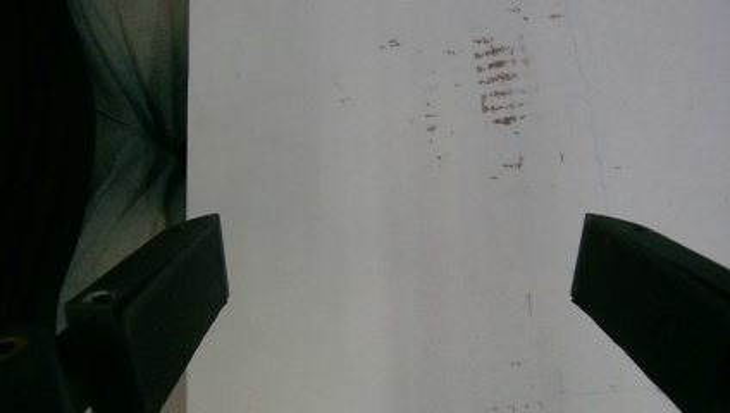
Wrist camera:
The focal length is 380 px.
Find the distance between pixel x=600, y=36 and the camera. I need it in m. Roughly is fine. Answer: It's 0.28 metres away.
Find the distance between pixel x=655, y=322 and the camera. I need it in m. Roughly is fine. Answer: It's 0.07 metres away.
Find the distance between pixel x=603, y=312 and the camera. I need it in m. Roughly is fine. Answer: It's 0.09 metres away.
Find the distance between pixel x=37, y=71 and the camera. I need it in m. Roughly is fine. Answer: It's 0.35 metres away.
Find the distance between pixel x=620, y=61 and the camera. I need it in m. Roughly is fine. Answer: It's 0.28 metres away.
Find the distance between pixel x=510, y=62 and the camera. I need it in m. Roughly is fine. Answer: It's 0.28 metres away.
